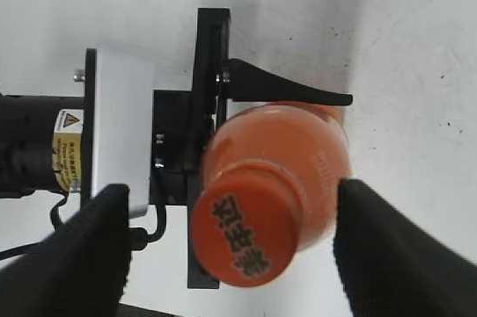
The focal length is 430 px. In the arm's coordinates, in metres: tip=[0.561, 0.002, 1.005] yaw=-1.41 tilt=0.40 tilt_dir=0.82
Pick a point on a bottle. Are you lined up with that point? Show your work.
Bottle: at (275, 162)
Going straight down, the gripper lands at: (233, 214)
Error right in the picture ≈ 0.009 m
Error up in the picture ≈ 0.013 m
Picture right, in the arm's axes = (cos(yaw), sin(yaw)) = (cos(-1.41), sin(-1.41)) = (0.160, -0.987)
Picture up, in the arm's axes = (-sin(yaw), cos(yaw)) = (0.987, 0.160)
Move = error right × picture right + error up × picture up = 0.009 × (0.160, -0.987) + 0.013 × (0.987, 0.160) = (0.014, -0.007) m
Goal = tip + move = (0.561, 0.002) + (0.014, -0.007) = (0.575, -0.005) m
Distance to move = √(0.014² + (-0.007)²) = 0.016 m
Lined up (within 0.02 m)? 0.016 < 0.02, so yes
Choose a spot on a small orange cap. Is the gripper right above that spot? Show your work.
Small orange cap: at (246, 214)
Going straight down, the gripper lands at: (233, 214)
Error right in the picture ≈ 0.006 m
Error up in the picture ≈ 0.004 m
Picture right, in the arm's axes = (cos(yaw), sin(yaw)) = (cos(-1.41), sin(-1.41)) = (0.160, -0.987)
Picture up, in the arm's axes = (-sin(yaw), cos(yaw)) = (0.987, 0.160)
Move = error right × picture right + error up × picture up = 0.006 × (0.160, -0.987) + 0.004 × (0.987, 0.160) = (0.005, -0.005) m
Goal = tip + move = (0.561, 0.002) + (0.005, -0.005) = (0.566, -0.003) m
Distance to move = √(0.005² + (-0.005)²) = 0.007 m
Lined up (within 0.02 m)? 0.007 < 0.02, so yes
